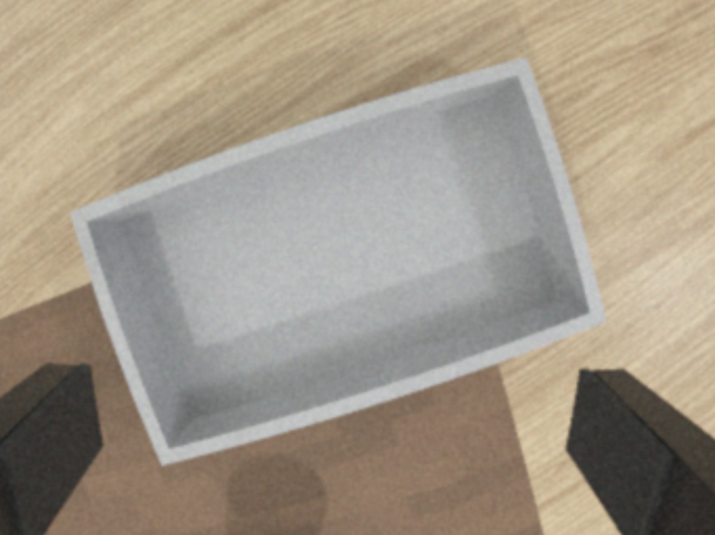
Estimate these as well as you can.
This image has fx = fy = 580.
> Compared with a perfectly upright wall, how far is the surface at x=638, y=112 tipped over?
about 90°
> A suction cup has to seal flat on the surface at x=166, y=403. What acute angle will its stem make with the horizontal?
about 0°
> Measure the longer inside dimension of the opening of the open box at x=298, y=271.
about 20.2 centimeters
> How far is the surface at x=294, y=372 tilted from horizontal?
about 0°
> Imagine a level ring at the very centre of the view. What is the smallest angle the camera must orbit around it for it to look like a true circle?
about 5°
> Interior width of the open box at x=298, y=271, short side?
about 11.0 centimeters
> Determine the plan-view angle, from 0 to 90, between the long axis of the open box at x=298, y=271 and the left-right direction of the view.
about 18°
